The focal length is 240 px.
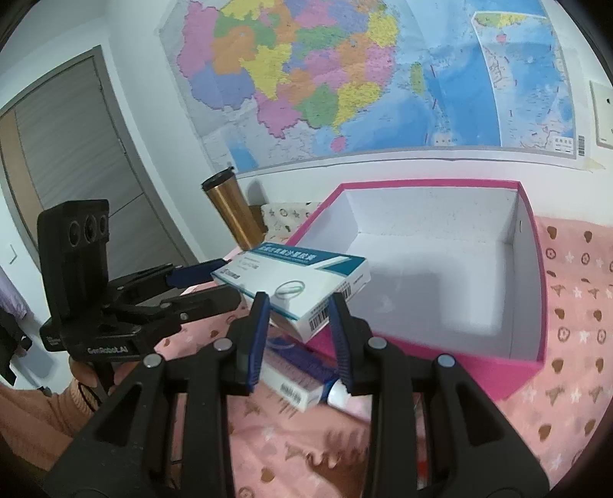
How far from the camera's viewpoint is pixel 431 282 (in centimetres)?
27.8

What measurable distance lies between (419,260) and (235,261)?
26.5cm

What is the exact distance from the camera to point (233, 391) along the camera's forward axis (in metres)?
0.065

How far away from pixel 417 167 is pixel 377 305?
217 mm

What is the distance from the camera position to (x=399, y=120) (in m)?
0.293

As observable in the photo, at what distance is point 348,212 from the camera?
1.322 feet

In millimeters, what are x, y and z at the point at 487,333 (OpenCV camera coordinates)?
(211, 103, 181)

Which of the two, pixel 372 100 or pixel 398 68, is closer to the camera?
pixel 398 68

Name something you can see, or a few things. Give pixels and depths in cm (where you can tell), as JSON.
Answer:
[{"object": "white tube", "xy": [345, 395]}, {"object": "pink box", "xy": [486, 374]}, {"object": "medicine box", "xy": [291, 276], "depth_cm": 14.7}]

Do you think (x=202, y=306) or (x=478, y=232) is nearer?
(x=202, y=306)

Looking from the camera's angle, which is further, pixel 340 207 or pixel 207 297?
pixel 340 207

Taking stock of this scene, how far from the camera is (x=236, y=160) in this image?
623mm

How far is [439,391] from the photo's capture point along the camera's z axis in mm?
51

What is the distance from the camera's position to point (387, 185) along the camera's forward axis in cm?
33.3

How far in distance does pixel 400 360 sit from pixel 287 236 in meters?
0.497

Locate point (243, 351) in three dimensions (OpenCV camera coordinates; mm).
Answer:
(-18, 38, 74)

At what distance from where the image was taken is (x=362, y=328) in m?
0.087

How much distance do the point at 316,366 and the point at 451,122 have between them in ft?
1.150
